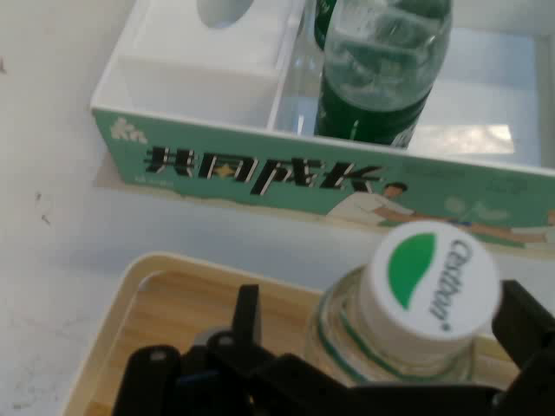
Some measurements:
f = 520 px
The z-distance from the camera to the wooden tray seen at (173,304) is 324mm.
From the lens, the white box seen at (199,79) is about 323mm away.
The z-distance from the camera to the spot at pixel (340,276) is 333mm.
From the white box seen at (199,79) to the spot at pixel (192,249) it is 109mm.
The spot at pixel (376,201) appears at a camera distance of 327mm.
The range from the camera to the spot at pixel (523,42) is 428mm.
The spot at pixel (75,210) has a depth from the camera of 361mm.
